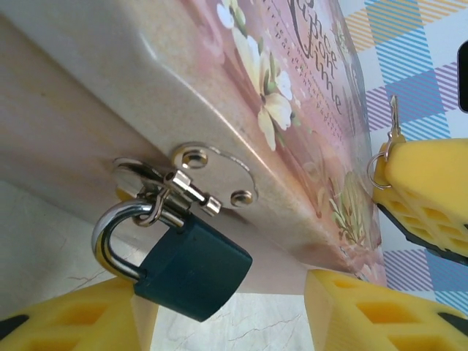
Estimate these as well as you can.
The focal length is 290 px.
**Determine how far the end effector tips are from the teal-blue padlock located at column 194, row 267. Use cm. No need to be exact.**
3cm

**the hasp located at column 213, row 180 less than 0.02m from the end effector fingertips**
no

